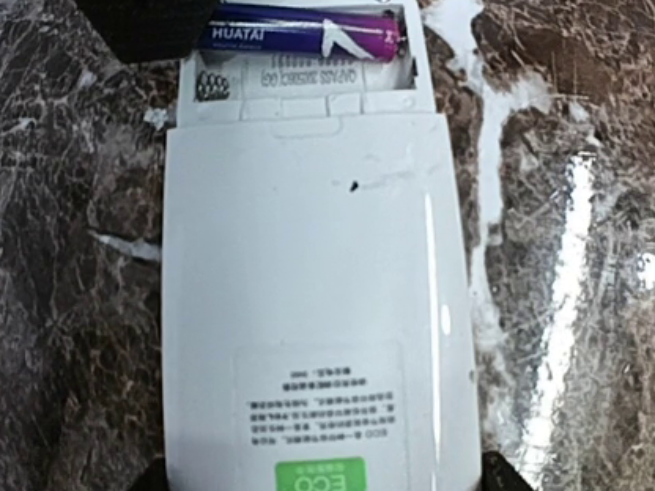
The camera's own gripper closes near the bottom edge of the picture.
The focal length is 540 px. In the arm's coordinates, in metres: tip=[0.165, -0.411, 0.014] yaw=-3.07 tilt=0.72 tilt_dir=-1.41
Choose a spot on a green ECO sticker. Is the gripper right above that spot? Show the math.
Green ECO sticker: pixel (325, 479)
Where the gripper would land: (330, 485)
Offset right in the image ≈ -0.001 m
Offset up in the image ≈ 0.004 m
Image right, in the arm's axes = (cos(yaw), sin(yaw)) = (cos(-3.07), sin(-3.07)) = (-0.997, -0.072)
Image up, in the arm's axes = (-sin(yaw), cos(yaw)) = (0.072, -0.997)
Move = offset right * image right + offset up * image up = -0.001 * (-0.997, -0.072) + 0.004 * (0.072, -0.997) = (0.001, -0.004) m
Target = tip + move = (0.165, -0.411) + (0.001, -0.004) = (0.166, -0.415) m
Length of the move = sqrt(0.001^2 + (-0.004)^2) = 0.004 m
Lined up (within 0.02 m)? 0.004 < 0.02, so yes
